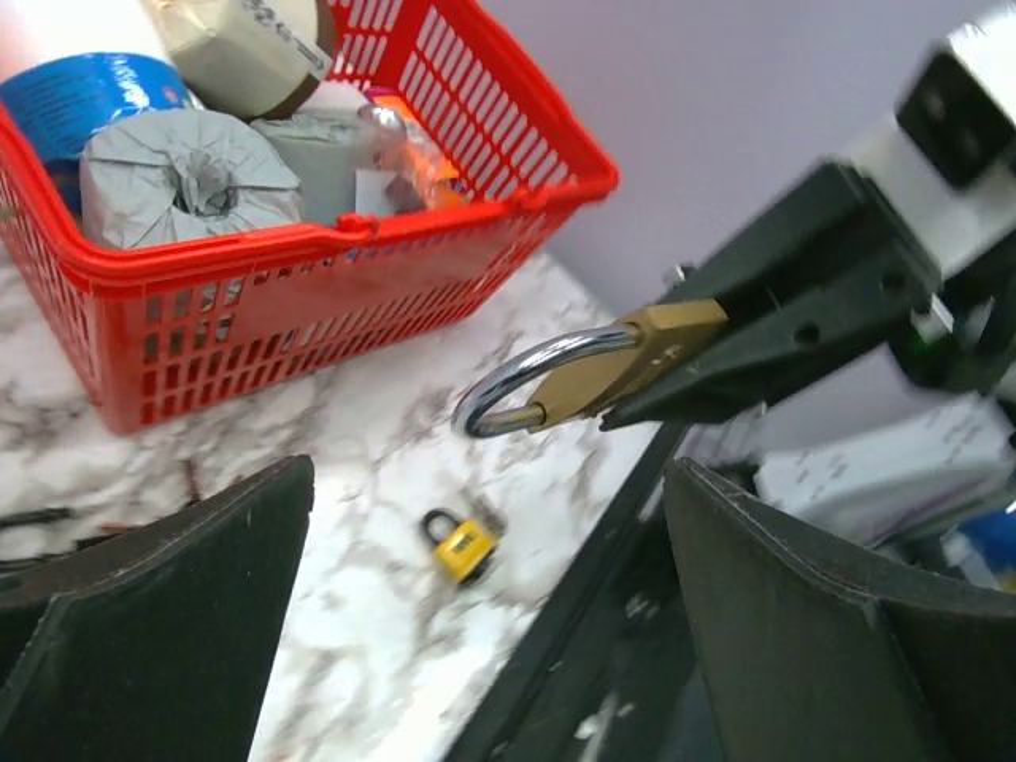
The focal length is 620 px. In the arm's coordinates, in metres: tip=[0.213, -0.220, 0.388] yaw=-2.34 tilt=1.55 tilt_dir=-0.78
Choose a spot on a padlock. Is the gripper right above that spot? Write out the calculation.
Padlock: pixel (464, 554)
Where the gripper would land: (233, 727)
Gap right in the image ≈ 0.145 m
Gap up in the image ≈ 0.141 m
Image right, in the arm's axes = (cos(yaw), sin(yaw)) = (cos(-2.34), sin(-2.34)) = (-0.696, -0.718)
Image up, in the arm's axes = (-sin(yaw), cos(yaw)) = (0.718, -0.696)
Move = gap right · image right + gap up · image up = 0.145 · (-0.696, -0.718) + 0.141 · (0.718, -0.696) = (0.000, -0.202) m
New position = tip + move = (0.213, -0.220) + (0.000, -0.202) = (0.213, -0.422) m
Length of the move = √(0.000² + (-0.202)²) = 0.202 m
Lined up (within 0.02 m)? 0.202 ≥ 0.02, so no
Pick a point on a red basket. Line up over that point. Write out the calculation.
Red basket: pixel (178, 329)
Where the gripper would land: (233, 727)
Gap right in the image ≈ -0.104 m
Gap up in the image ≈ 0.178 m
Image right, in the arm's axes = (cos(yaw), sin(yaw)) = (cos(-2.34), sin(-2.34)) = (-0.696, -0.718)
Image up, in the arm's axes = (-sin(yaw), cos(yaw)) = (0.718, -0.696)
Move = gap right · image right + gap up · image up = -0.104 · (-0.696, -0.718) + 0.178 · (0.718, -0.696) = (0.200, -0.049) m
New position = tip + move = (0.213, -0.220) + (0.200, -0.049) = (0.413, -0.269) m
Length of the move = √(0.200² + (-0.049)²) = 0.206 m
Lined up already (within 0.02 m)? 0.206 ≥ 0.02, so no
